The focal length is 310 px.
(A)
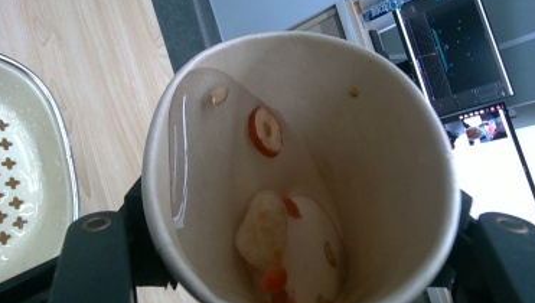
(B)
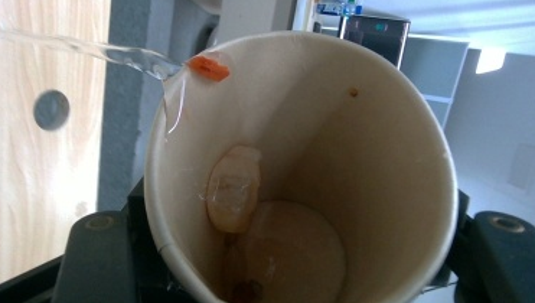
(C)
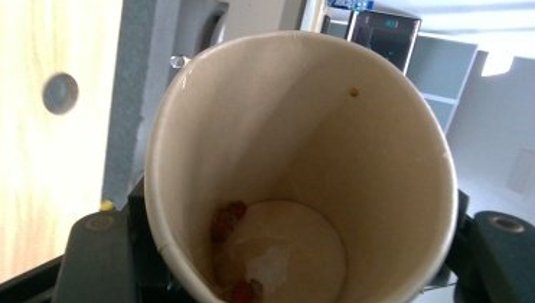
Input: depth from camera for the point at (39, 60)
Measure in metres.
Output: about 0.318 m
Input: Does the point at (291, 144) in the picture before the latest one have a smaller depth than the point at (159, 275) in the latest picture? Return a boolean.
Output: false
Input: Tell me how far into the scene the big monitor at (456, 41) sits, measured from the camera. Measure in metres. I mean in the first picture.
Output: about 1.505 m
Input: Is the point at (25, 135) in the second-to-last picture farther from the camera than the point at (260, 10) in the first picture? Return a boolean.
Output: false
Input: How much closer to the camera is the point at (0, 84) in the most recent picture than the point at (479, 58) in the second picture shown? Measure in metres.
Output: 1.812 m
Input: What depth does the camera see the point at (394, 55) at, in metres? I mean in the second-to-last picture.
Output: about 1.667 m
